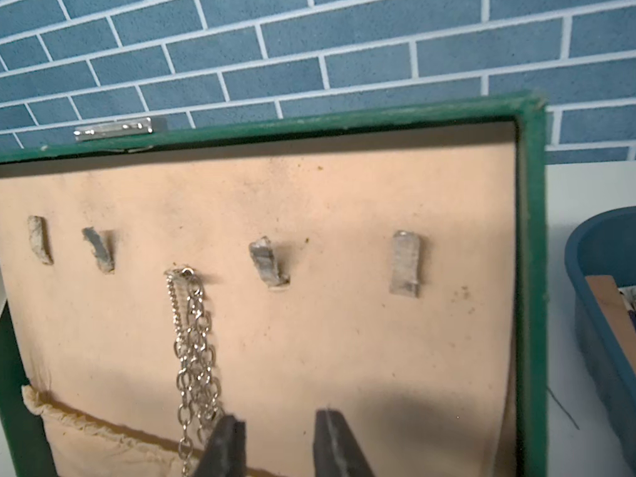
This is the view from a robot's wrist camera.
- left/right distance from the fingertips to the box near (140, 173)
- 5.0 cm left
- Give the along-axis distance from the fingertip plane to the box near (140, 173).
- around 8.3 cm
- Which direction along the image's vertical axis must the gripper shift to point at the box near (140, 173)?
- up
